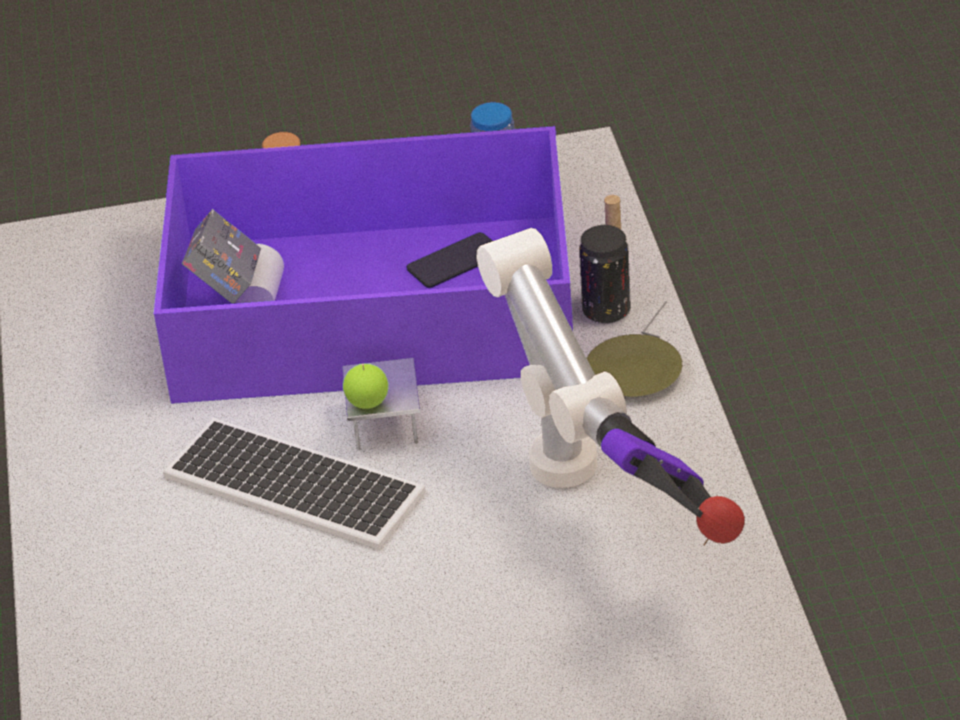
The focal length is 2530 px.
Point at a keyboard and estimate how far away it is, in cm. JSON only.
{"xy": [295, 482], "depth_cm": 356.4}
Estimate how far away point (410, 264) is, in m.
3.949
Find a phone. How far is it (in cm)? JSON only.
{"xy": [448, 261], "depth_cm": 394.9}
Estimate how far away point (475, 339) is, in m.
3.685
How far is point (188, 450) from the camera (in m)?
3.633
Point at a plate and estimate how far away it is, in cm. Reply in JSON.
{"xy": [637, 363], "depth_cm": 373.5}
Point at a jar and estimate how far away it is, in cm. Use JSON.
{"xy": [604, 274], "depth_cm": 375.3}
